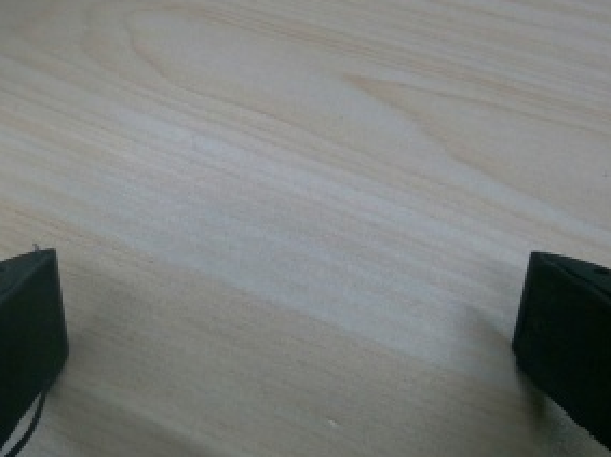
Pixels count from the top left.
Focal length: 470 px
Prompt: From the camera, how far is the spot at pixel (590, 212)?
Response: Roughly 124 mm

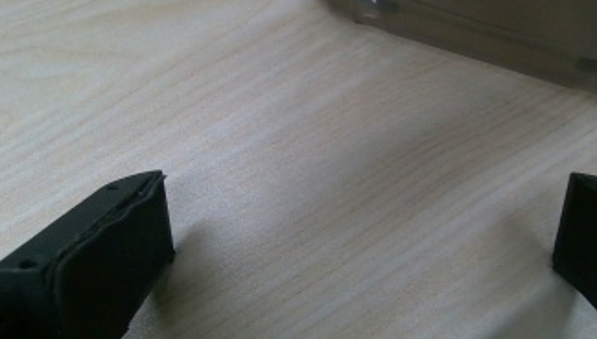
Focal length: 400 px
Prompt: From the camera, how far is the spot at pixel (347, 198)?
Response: Roughly 107 mm

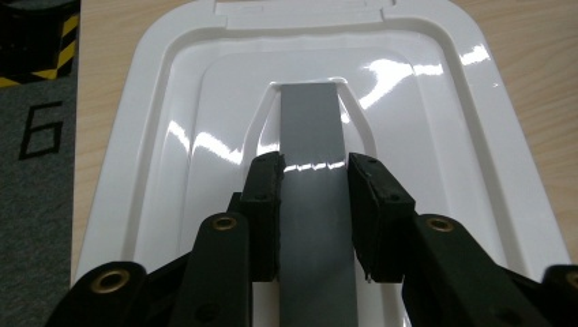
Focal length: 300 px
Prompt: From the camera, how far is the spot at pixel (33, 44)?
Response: Roughly 1114 mm

